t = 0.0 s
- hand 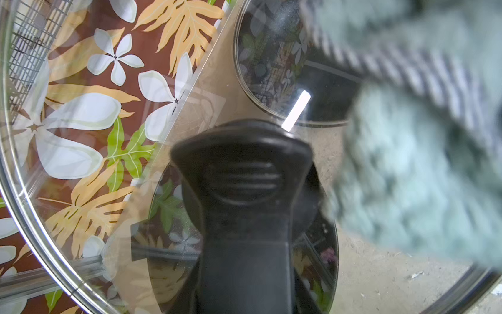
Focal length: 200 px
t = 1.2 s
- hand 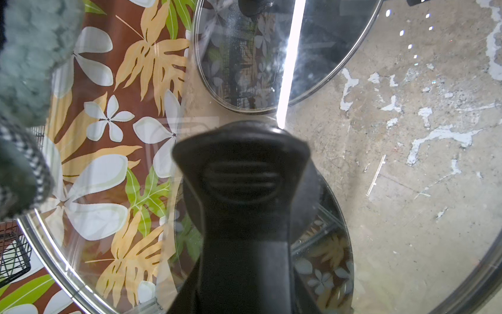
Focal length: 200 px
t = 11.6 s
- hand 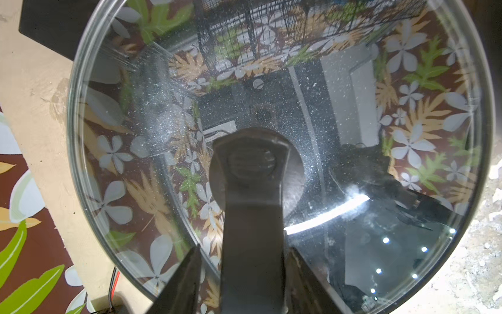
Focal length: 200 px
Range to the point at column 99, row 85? 15.7 centimeters
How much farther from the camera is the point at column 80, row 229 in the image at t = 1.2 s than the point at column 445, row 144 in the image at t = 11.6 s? 26.3 centimeters
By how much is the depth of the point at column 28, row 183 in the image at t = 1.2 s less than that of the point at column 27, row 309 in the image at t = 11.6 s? 21.8 centimeters
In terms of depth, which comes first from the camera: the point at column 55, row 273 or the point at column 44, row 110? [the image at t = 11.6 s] the point at column 44, row 110
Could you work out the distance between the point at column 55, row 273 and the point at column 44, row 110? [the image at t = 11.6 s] 25.4 centimeters
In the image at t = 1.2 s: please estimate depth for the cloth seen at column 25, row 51 7.3 centimeters
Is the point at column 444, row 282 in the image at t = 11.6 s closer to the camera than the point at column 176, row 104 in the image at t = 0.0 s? yes
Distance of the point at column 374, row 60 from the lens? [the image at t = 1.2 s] 28.2 centimeters
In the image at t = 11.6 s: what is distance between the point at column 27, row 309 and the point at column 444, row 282 57.0 centimeters
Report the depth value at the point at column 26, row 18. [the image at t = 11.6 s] 18.3 centimeters
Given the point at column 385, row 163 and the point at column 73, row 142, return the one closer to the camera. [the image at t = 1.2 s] the point at column 385, row 163
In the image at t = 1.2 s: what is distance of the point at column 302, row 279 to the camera 7.7 centimeters
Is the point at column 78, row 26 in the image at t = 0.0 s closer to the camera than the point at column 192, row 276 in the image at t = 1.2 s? no
